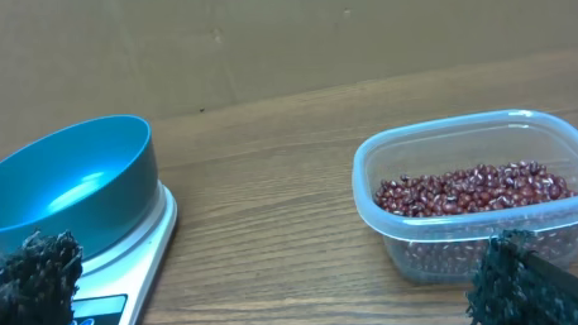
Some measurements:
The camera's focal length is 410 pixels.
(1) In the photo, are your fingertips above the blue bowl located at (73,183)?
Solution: No.
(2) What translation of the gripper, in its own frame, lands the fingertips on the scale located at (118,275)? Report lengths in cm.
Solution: In the end effector's own frame, reaching the scale located at (118,275) takes a move of 13.6 cm to the left, 19.4 cm down and 17.6 cm forward.
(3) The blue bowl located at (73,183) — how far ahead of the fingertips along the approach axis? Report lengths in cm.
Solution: Roughly 28.6 cm ahead of the tips.
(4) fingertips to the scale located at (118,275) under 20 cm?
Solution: no
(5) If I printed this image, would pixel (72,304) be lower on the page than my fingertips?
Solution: Yes.
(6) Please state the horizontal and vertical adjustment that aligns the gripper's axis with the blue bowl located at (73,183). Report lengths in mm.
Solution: Move 222 mm to the left and 182 mm down.
